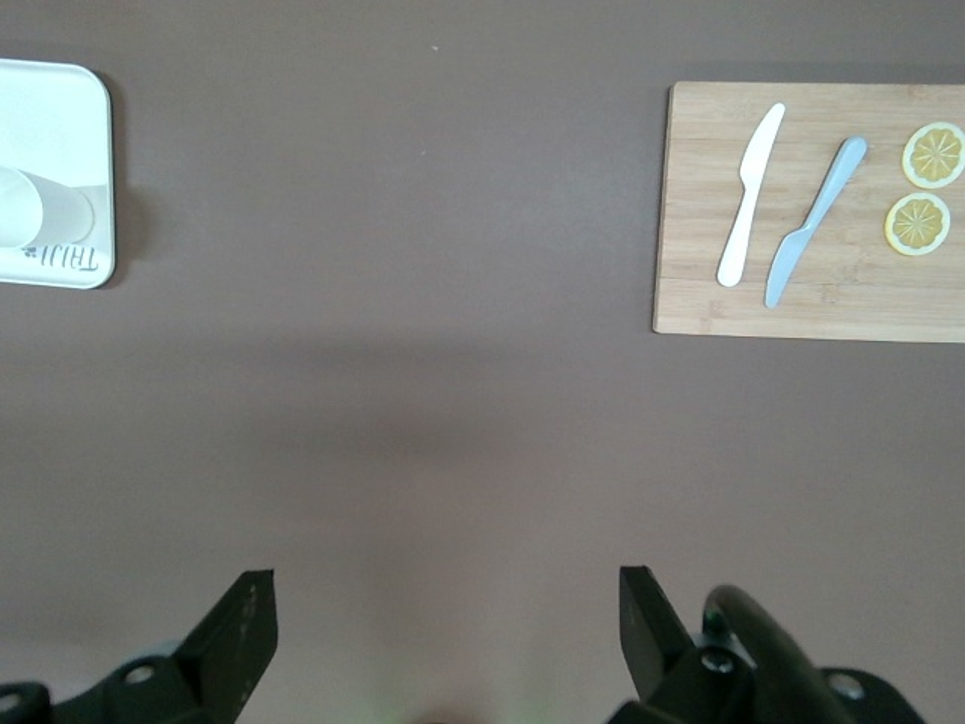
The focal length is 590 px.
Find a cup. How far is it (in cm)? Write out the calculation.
Location: (23, 208)
Edge pixels: (46, 178), (46, 245)
Apparent span = 245 − 178 = 67 px
True span ≈ 6.2 cm
Distance from the camera = focal length × true span ÷ apparent span = 590 × 6.2 ÷ 67 = 54.6 cm
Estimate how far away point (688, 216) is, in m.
0.567
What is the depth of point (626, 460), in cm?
62.6
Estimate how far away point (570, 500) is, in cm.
63.6
